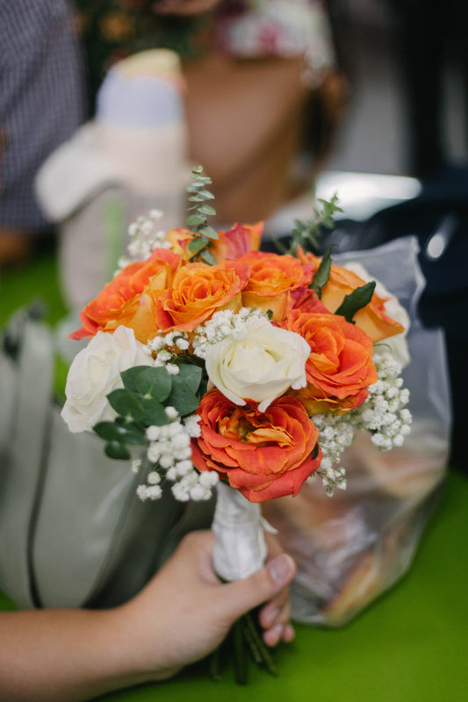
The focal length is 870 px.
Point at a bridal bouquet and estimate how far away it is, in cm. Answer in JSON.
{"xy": [238, 371], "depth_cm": 46.1}
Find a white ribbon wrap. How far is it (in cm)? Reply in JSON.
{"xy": [237, 534], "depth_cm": 57.1}
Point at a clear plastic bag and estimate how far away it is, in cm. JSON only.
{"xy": [375, 479], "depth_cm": 70.1}
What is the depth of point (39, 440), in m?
0.686
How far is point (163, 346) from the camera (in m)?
0.497
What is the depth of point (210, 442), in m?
0.478
